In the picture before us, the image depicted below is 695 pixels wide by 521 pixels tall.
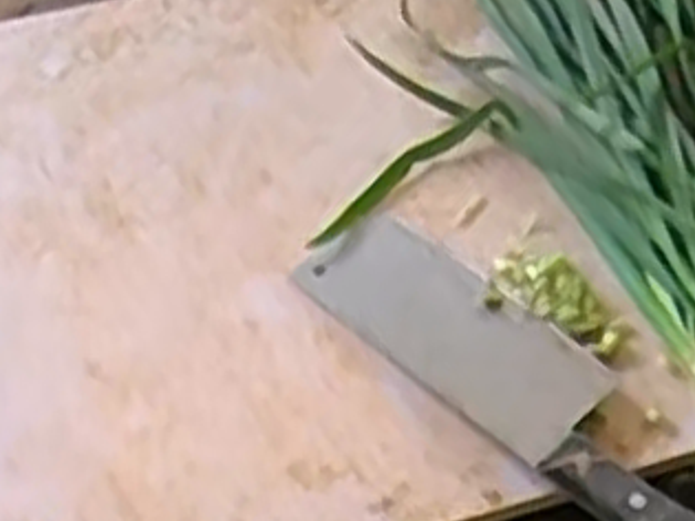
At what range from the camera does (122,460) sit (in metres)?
0.680

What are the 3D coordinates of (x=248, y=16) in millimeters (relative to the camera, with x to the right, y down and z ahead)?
(-61, -152, 897)

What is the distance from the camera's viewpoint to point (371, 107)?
830 mm

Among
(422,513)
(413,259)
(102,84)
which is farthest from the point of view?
(102,84)

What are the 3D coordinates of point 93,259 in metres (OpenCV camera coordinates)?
(-0.132, -0.001, 0.768)

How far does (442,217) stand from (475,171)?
0.040m

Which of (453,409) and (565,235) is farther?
(565,235)

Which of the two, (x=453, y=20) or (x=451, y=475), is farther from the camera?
(x=453, y=20)

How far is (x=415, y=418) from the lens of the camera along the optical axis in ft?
2.255

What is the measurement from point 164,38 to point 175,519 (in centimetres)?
34.4

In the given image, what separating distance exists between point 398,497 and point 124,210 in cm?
23.6

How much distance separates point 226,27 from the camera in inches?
35.14

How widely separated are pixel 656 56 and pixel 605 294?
0.164 meters

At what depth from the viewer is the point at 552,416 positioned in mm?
665

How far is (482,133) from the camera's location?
810mm

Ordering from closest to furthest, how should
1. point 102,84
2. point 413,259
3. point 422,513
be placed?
point 422,513 < point 413,259 < point 102,84

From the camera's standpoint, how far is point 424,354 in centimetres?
70.8

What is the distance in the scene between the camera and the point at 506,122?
31.81 inches

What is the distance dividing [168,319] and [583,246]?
218 mm

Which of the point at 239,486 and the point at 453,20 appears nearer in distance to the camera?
the point at 239,486

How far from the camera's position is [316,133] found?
821 mm

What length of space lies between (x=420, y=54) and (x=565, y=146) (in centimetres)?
12.9

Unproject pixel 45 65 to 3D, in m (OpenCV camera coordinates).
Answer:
(-0.179, -0.117, 0.876)
